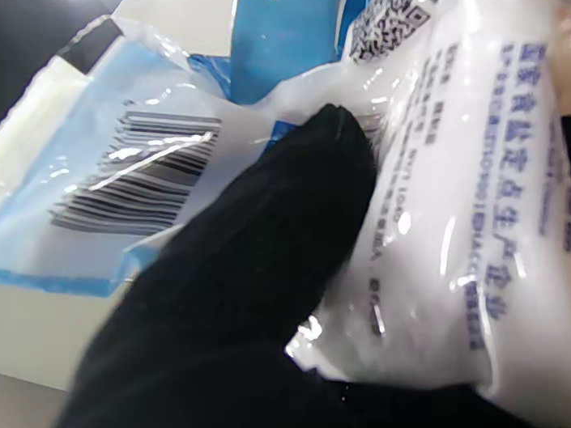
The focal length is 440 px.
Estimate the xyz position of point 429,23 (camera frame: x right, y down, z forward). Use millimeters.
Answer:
(28, -37, 81)

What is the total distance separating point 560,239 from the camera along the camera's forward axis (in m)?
0.06

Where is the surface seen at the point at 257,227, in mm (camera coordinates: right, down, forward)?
(-4, 2, 70)

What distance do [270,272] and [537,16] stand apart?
0.06 m

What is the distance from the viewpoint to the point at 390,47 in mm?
89

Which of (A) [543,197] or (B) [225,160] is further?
(B) [225,160]

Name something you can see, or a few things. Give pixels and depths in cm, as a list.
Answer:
- bag (484,213): 5.9 cm

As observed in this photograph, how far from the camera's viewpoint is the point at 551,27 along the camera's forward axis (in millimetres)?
65

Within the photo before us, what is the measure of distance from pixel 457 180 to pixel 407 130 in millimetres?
15

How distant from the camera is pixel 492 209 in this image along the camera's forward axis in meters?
0.06

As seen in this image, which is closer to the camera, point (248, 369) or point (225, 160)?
point (248, 369)

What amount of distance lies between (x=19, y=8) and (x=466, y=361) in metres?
2.96

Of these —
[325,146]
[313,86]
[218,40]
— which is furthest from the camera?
[218,40]

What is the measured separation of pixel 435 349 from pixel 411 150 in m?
0.03

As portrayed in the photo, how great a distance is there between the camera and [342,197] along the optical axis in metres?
0.08

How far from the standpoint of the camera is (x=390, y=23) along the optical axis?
88mm

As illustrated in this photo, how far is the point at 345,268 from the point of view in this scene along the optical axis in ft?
0.25

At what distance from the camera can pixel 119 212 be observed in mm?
99
